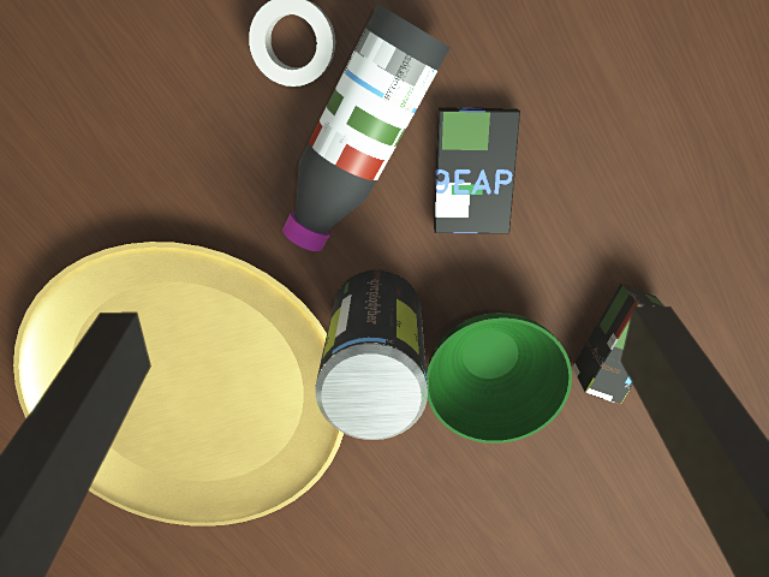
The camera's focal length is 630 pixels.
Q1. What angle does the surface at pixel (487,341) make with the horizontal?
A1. 0°

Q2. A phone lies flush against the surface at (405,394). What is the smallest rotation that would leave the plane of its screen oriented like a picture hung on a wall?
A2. 90°

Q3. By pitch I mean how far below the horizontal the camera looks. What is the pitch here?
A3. 67°

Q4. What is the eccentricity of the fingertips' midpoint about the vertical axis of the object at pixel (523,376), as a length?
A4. 19 centimeters

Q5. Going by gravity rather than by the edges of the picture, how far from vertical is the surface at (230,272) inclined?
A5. 67°

